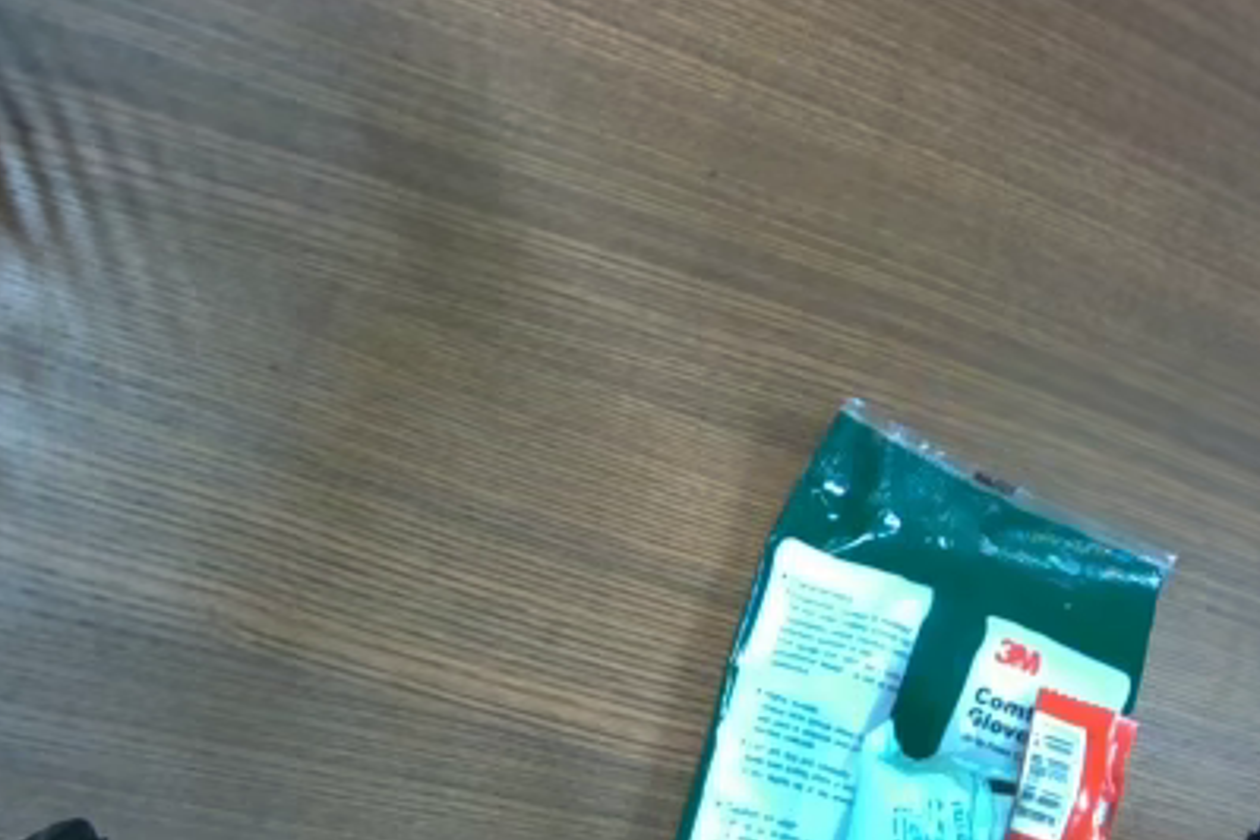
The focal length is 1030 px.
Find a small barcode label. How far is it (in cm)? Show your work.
Location: (1056, 753)
Edge pixels: (1039, 837), (1062, 722)
Size in the image = sqrt((1062 - 1039)^2 + (837 - 722)^2) = 117 px
True size: about 3.6 cm
Depth = focal length * true size / size in the image = 1030 * 3.6 / 117 = 31.7 cm
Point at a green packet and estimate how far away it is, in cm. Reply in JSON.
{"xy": [942, 601], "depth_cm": 31.5}
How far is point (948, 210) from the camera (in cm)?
33.7
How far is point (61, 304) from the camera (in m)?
0.264
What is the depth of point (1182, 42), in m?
0.368
